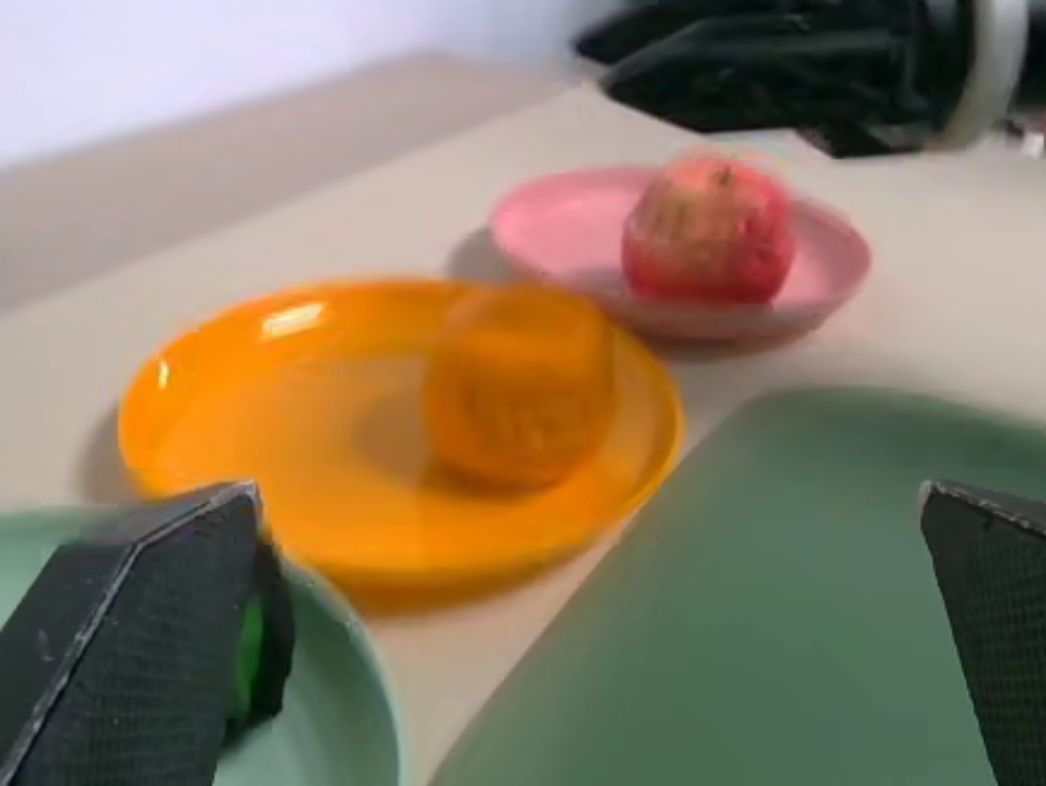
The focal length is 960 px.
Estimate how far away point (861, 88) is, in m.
0.277
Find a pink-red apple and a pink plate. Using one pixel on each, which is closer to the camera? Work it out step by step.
Pink-red apple: at (707, 232), depth ≈ 40.4 cm
Pink plate: at (553, 227), depth ≈ 52.0 cm
Compare the depths: 40.4 < 52.0
Closer: pink-red apple
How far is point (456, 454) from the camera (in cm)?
31.8
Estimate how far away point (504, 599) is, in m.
0.281
